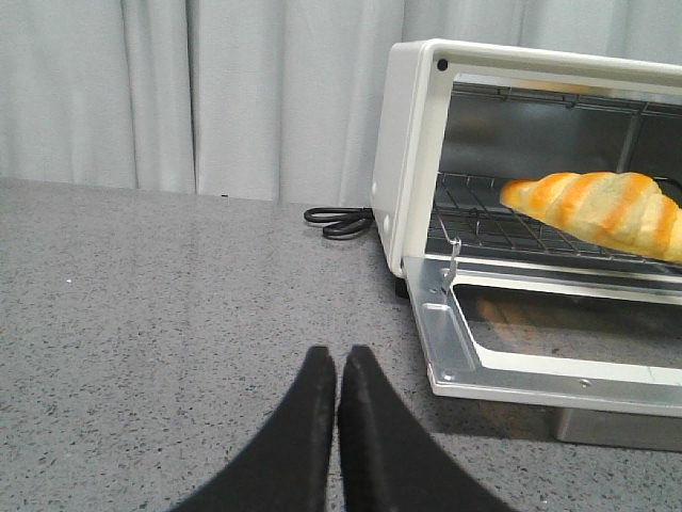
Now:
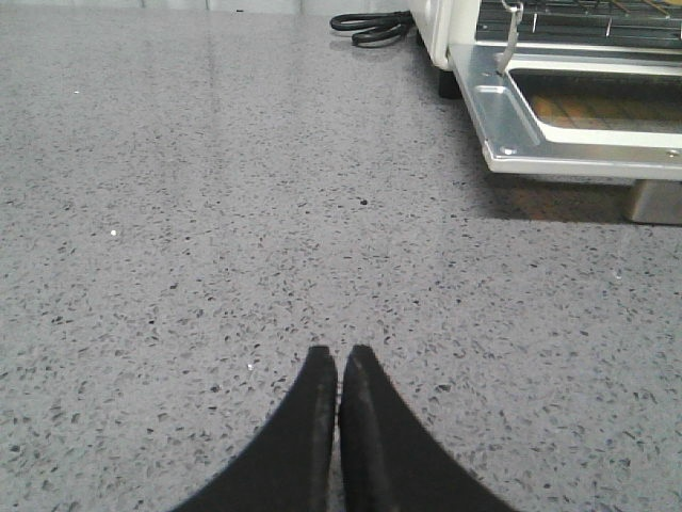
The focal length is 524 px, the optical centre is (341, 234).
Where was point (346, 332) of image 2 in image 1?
out of view
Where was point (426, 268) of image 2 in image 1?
hidden
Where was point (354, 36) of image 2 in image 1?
[324, 229]
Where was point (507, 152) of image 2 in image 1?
[447, 377]
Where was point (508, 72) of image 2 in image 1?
[452, 287]
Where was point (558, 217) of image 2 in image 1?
[495, 432]
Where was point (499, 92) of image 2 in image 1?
[443, 310]
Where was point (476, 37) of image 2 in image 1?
[426, 251]
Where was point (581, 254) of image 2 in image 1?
[513, 475]
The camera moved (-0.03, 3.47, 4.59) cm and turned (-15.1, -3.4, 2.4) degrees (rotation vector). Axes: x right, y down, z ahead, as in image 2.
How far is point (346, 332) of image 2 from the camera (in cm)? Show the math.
Same point in image 1: out of view, so can't triangulate
Estimated depth ≈ 19.0 cm
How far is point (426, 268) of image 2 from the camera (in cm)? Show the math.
Same point in image 1: hidden, so can't triangulate
Estimated depth ≈ 22.3 cm
